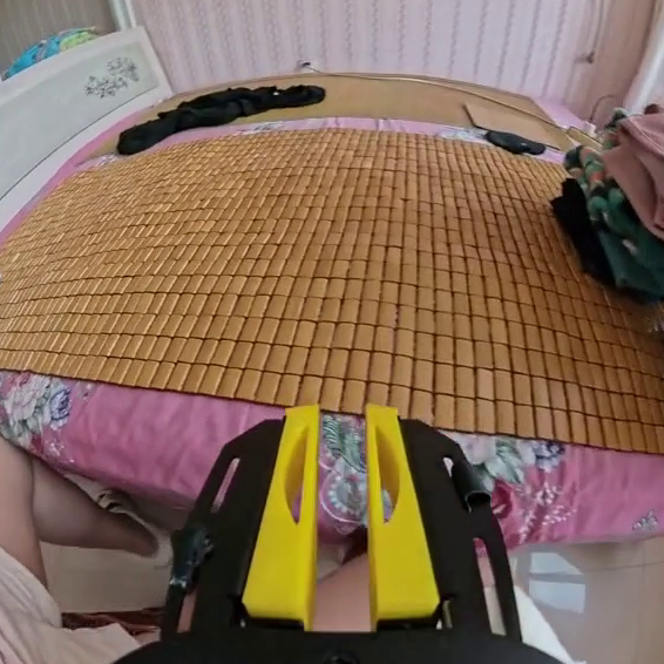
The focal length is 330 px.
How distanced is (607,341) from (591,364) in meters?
0.063

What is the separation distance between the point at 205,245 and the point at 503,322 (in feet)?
1.630

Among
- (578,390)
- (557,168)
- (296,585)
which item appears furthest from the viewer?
(557,168)

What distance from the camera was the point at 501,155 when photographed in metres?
0.793

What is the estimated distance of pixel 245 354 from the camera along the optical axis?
1.355ft

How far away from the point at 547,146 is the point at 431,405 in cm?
108.3

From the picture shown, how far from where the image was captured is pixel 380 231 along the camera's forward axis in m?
0.557

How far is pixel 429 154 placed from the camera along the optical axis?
0.769m

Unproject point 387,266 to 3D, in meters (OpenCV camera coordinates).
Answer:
(0.083, -0.099, 0.498)

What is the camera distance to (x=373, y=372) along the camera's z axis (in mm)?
389

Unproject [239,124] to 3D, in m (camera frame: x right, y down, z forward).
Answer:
(-0.301, -0.707, 0.999)

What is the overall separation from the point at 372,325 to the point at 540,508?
30.6cm

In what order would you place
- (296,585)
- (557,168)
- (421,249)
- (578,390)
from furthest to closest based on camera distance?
(557,168), (421,249), (578,390), (296,585)

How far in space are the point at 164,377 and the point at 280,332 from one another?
16.4cm

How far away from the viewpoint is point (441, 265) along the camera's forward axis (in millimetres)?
500

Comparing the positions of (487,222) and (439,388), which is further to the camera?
(487,222)

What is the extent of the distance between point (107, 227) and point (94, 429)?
1.709 feet

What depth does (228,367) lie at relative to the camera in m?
0.405

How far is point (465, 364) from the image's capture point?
39.1 centimetres

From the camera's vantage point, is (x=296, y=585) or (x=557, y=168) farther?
(x=557, y=168)

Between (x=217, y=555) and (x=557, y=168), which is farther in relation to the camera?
(x=557, y=168)

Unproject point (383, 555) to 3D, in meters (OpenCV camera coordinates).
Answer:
(0.011, 0.047, 0.059)

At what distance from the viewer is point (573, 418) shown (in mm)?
338
